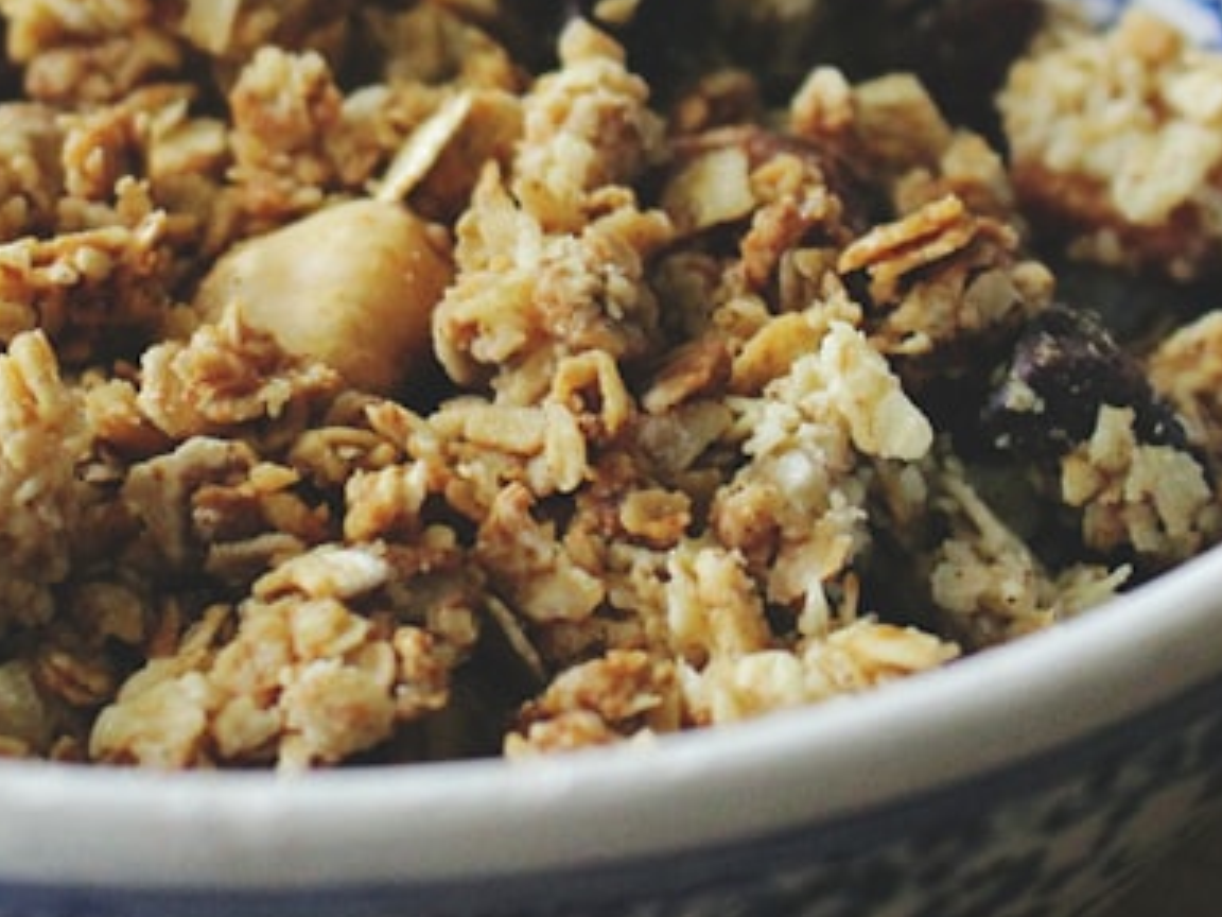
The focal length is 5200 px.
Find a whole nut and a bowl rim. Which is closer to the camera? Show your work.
Whole nut: pixel (342, 288), depth ≈ 29.4 cm
Bowl rim: pixel (275, 813), depth ≈ 23.6 cm
Depths: 23.6 < 29.4
Closer: bowl rim
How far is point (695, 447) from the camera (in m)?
0.288
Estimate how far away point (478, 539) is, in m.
0.281
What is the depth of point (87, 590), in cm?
28.1
